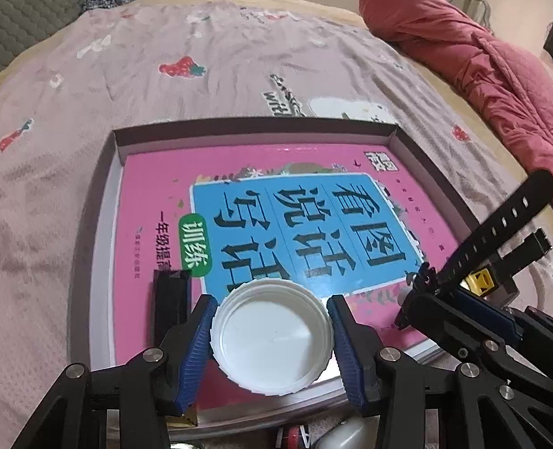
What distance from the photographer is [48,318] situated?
0.400 feet

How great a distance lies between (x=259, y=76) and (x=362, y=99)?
0.166m

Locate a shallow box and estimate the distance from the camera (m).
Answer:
(252, 126), 0.245 m

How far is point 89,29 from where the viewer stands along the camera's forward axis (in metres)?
0.408

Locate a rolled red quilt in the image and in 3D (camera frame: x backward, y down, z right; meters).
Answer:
[480, 62], at (-0.561, -0.503, 0.627)

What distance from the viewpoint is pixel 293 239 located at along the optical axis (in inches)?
7.62

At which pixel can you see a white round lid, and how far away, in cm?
[272,341], 10.9 cm

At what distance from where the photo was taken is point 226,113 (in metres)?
0.298

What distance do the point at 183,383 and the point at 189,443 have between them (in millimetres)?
66

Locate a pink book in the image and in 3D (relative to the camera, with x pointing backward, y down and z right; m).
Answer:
(279, 214), at (-0.206, -0.008, 0.002)

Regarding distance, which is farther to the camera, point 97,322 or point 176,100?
point 176,100

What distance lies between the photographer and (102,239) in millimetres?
159

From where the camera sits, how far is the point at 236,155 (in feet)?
0.798

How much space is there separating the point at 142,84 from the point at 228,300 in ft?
1.102

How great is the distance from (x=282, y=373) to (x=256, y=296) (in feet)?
0.116

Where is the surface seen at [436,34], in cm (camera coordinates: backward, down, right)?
(-64.1, -64.0, 53.6)

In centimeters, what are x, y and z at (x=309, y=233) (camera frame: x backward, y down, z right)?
(-19.9, 0.7, 2.4)

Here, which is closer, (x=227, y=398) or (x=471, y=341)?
(x=471, y=341)

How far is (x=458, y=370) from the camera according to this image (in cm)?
6.3

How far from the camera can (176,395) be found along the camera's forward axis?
0.208 feet

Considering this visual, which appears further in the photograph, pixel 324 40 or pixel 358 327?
pixel 324 40
